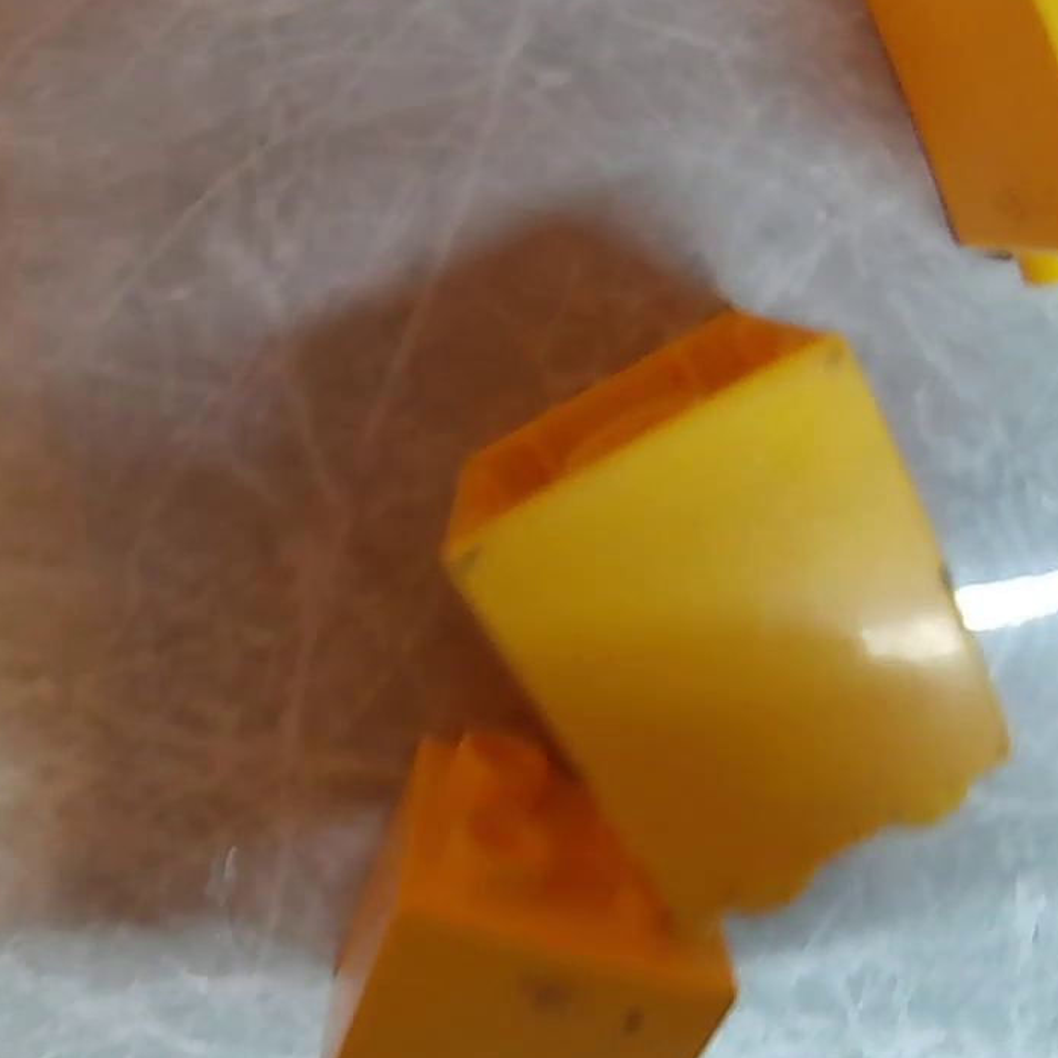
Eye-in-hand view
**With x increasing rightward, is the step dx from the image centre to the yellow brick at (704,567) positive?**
yes

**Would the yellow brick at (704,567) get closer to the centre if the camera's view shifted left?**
no

